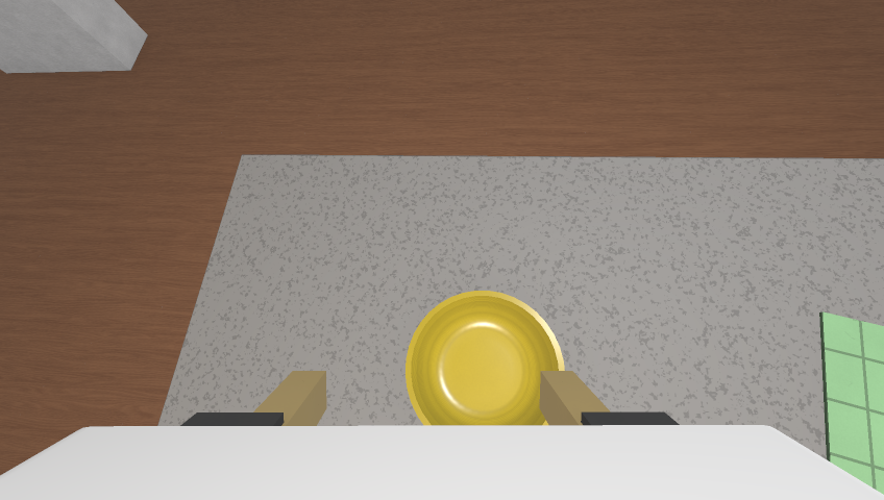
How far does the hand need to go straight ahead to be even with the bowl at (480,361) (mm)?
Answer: 74 mm
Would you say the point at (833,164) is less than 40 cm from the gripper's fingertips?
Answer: yep
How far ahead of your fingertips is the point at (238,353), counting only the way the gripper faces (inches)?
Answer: 3.7 in
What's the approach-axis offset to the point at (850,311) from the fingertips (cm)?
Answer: 6.8 cm
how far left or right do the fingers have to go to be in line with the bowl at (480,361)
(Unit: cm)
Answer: right by 2.5 cm
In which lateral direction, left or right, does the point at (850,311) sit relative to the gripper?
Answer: right
